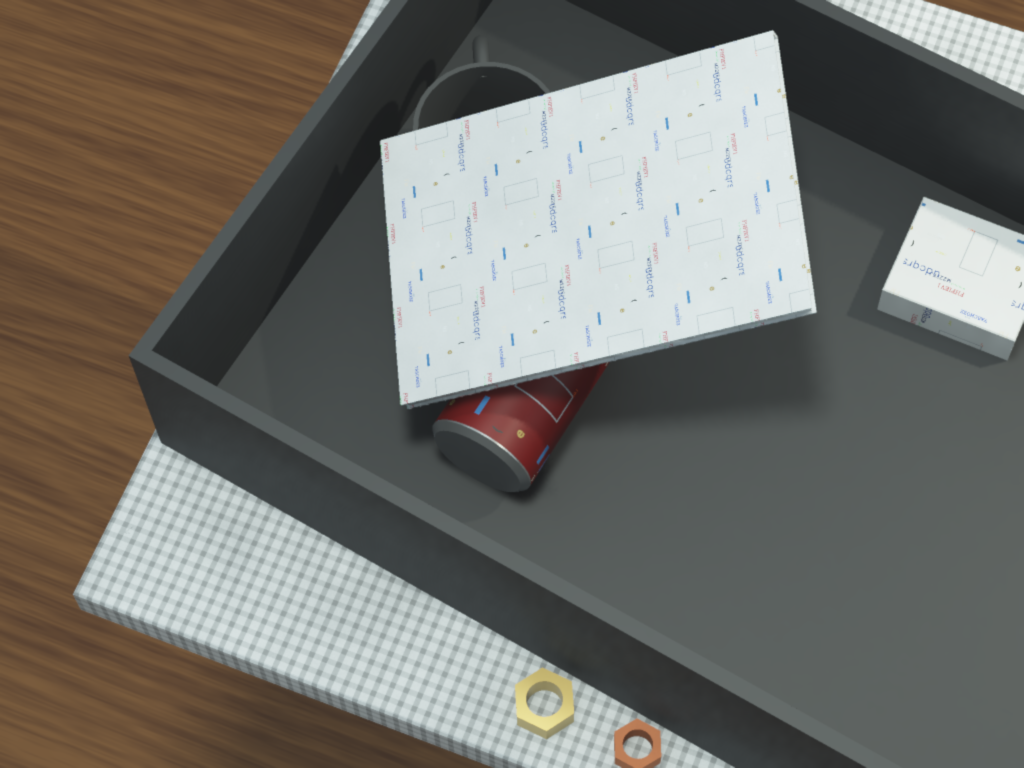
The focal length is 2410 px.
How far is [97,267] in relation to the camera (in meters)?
2.339

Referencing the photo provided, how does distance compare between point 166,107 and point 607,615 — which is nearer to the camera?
point 607,615

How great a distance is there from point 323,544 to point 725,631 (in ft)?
0.783

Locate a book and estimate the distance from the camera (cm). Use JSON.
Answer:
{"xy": [595, 223], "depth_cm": 134.8}

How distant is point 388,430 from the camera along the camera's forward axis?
56.39 inches

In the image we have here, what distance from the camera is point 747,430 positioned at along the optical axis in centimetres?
142.8

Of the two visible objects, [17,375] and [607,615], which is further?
[17,375]

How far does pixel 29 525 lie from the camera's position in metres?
2.226

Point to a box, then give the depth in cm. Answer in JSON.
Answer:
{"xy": [959, 279], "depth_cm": 143.8}

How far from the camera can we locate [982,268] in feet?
4.726

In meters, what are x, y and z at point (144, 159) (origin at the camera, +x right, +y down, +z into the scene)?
(-0.365, -0.223, 2.390)

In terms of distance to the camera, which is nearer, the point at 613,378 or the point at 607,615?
the point at 607,615

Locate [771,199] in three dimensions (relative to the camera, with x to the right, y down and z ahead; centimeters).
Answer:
(14.1, -10.0, 130.8)

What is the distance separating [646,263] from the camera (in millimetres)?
1328

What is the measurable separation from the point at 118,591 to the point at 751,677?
368 millimetres

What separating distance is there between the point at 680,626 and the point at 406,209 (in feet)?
0.947

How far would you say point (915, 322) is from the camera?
1453 millimetres

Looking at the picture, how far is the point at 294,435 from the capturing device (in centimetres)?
130.4

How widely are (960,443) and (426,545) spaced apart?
334mm
